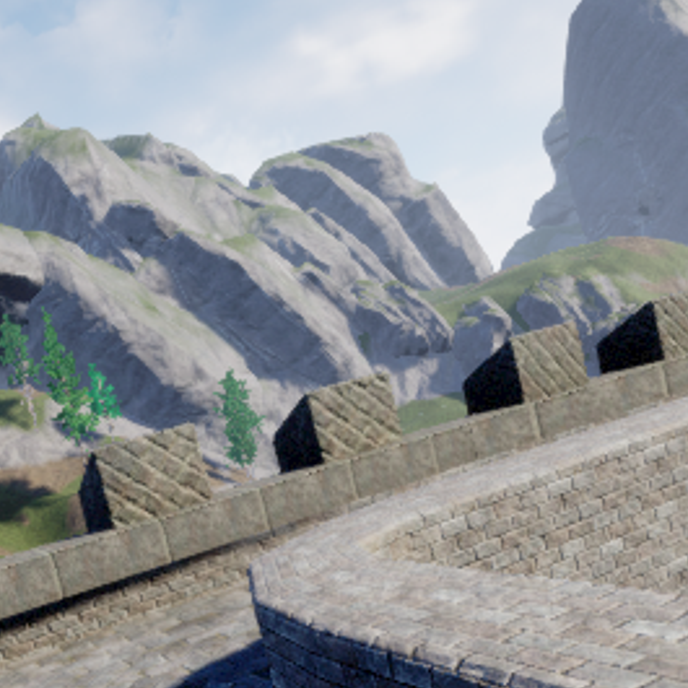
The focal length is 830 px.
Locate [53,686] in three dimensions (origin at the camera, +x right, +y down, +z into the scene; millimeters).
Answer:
(-2693, 3199, 7001)

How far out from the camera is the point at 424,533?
633cm

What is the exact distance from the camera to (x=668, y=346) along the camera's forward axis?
14.7 metres

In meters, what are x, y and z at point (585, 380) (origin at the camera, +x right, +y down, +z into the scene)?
(3.53, 0.71, 13.62)

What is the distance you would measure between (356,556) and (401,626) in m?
1.61

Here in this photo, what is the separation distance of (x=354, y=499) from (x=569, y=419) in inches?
152

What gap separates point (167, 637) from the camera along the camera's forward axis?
26.0ft

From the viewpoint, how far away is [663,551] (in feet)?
25.1

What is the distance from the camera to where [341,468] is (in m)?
10.7

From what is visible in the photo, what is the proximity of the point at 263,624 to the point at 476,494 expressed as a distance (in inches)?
100

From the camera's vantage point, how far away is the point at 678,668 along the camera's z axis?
2.75 m

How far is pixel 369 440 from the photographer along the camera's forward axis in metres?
11.5

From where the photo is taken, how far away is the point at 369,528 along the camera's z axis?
6155 mm

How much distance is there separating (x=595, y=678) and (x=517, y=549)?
409 cm

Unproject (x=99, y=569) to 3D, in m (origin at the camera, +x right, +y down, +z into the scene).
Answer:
(-2.75, 2.56, 8.79)

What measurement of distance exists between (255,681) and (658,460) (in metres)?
4.01

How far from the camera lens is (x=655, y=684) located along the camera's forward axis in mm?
2663
